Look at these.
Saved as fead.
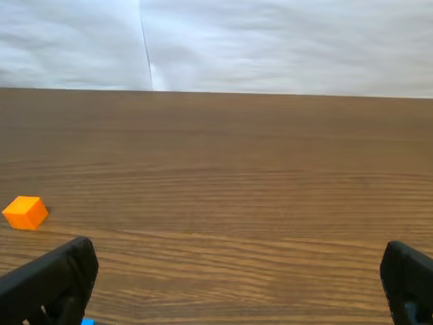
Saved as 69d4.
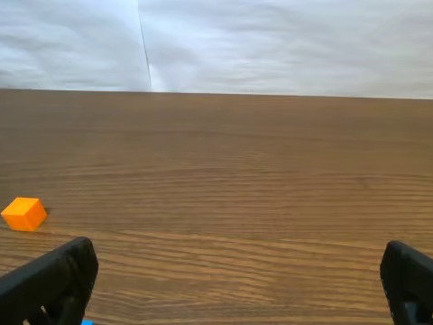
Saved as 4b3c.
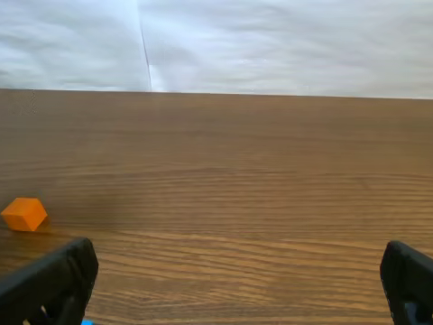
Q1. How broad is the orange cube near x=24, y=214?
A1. 42 mm, roughly.

